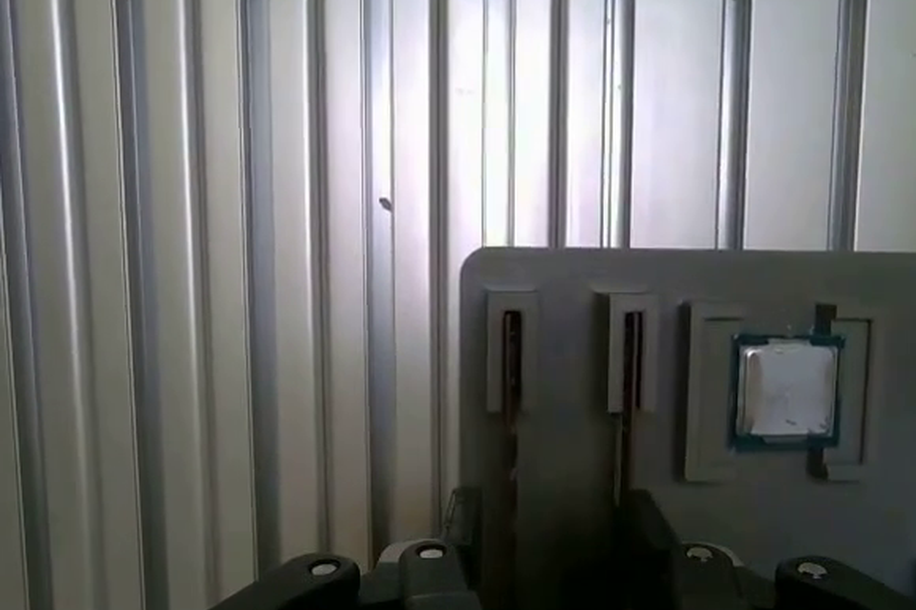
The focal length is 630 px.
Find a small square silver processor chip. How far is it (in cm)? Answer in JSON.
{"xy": [787, 376], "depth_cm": 19.8}
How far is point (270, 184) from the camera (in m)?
0.206
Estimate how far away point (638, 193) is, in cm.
20.9
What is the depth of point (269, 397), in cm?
21.2
